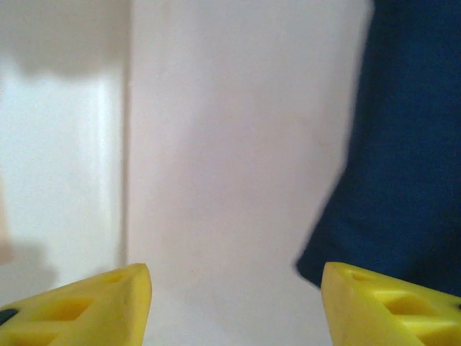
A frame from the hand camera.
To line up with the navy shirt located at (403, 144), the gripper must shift right.
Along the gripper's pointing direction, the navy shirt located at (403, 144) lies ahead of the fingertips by 6 centimetres.
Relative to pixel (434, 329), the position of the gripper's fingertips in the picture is higher.
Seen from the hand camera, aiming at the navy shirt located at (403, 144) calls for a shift up.
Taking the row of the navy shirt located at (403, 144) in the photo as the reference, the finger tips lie below it.
